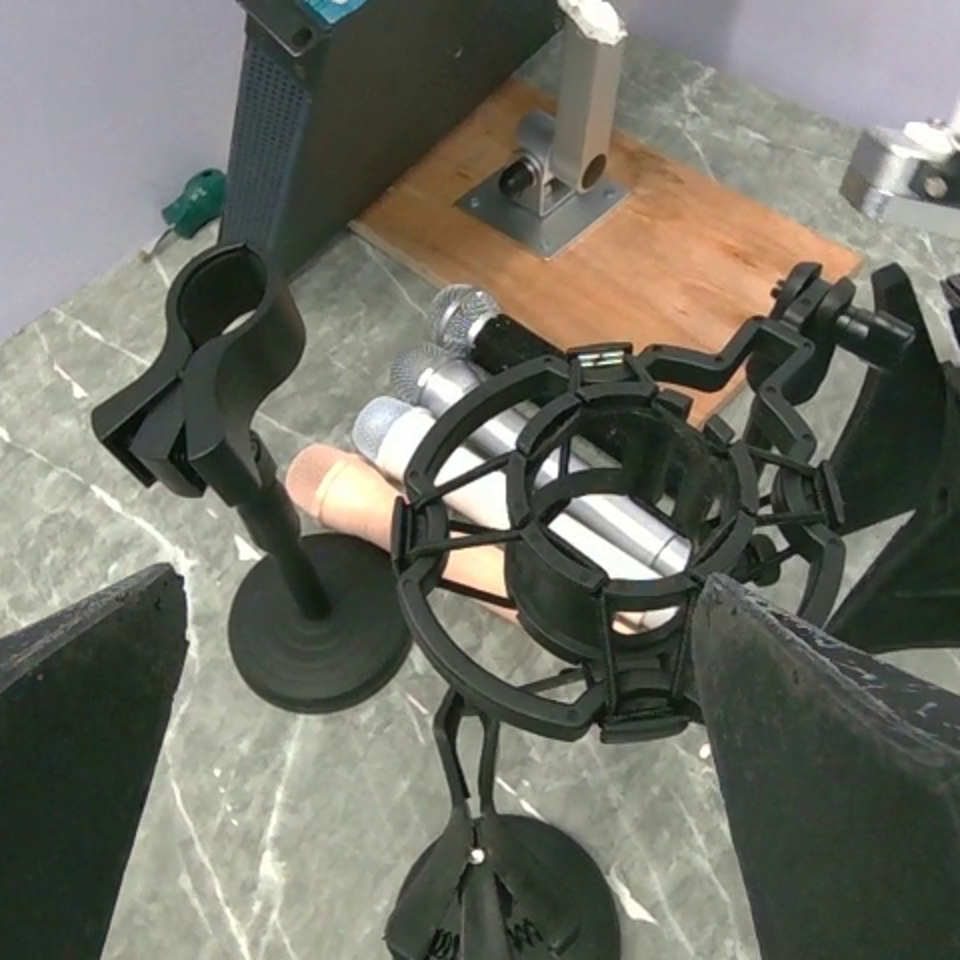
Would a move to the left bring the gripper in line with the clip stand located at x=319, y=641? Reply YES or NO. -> YES.
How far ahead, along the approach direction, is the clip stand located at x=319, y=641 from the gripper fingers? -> 0.159 m.
